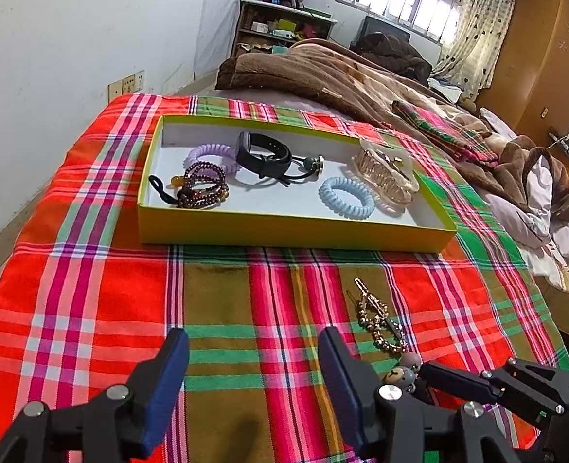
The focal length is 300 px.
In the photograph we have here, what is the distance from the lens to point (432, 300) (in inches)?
8.90

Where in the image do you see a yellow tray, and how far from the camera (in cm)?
[295,228], 20.8 cm

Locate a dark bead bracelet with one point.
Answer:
(203, 190)

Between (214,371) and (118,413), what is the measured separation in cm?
8.7

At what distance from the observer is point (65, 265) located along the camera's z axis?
155 mm

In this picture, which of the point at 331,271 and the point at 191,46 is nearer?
the point at 331,271

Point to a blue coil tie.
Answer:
(346, 196)

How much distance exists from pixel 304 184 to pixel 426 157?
0.32 metres

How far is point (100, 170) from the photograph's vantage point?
0.760ft

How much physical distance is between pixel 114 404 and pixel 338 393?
6.9 centimetres

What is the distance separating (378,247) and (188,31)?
1637 millimetres

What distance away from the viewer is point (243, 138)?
0.27 metres

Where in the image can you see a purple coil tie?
[207, 149]

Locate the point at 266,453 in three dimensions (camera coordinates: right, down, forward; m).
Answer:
(-0.006, 0.109, 0.118)

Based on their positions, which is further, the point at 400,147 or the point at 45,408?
the point at 400,147

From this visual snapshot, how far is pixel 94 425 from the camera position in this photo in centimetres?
5.2

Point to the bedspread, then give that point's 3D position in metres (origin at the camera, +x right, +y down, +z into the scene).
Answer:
(86, 311), at (-0.113, 0.045, 0.140)

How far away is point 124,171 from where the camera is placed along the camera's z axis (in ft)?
0.78

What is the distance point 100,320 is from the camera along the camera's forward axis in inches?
5.51

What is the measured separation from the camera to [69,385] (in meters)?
0.11

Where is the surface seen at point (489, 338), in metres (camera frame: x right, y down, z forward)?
(0.196, 0.093, 0.219)

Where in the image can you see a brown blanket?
(329,73)

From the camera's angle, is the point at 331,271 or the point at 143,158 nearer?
the point at 331,271
